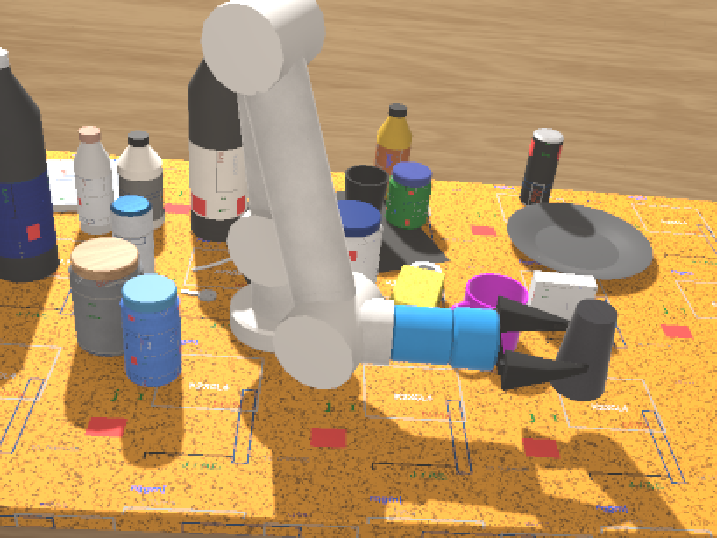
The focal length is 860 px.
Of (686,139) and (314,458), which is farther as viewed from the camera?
(686,139)

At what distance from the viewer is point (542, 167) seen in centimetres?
147.2

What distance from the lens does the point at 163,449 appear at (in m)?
0.96

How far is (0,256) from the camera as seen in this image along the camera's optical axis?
1.18m

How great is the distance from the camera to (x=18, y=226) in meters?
1.15

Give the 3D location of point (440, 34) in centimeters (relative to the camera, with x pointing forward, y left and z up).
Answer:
(175.9, -16.8, 47.9)

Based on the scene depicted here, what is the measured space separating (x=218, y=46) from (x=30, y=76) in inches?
40.32

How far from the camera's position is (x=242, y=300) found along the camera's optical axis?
3.774 ft

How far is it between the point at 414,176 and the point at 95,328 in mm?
565

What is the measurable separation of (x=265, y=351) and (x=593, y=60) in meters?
1.06

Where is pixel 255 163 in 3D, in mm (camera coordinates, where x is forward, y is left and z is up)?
(1009, 121, 123)

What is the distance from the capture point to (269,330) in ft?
3.61

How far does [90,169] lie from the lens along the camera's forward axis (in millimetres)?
1258

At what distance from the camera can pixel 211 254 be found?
130.0 centimetres

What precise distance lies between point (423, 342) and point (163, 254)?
1.622ft

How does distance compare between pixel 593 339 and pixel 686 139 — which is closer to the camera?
pixel 593 339
